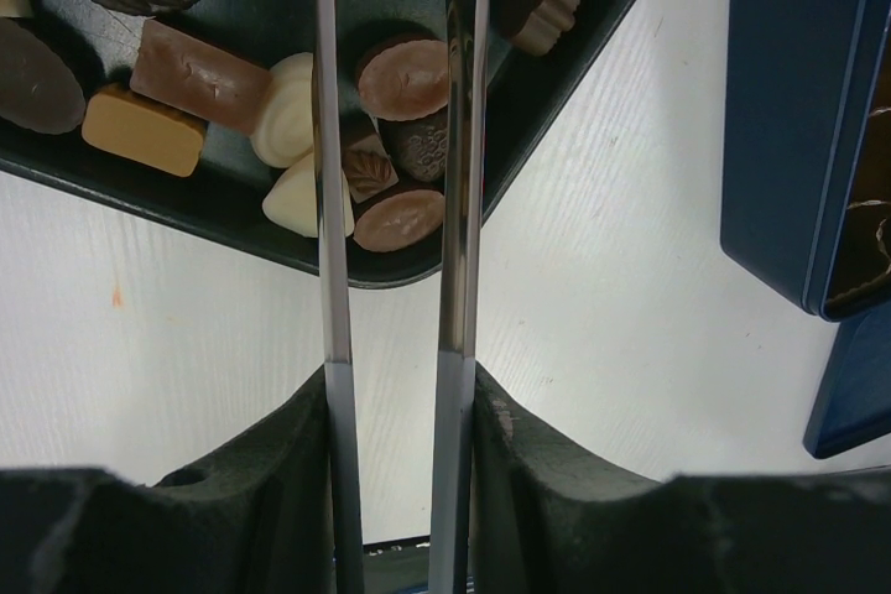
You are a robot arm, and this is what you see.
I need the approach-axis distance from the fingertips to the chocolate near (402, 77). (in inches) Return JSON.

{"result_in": 3}

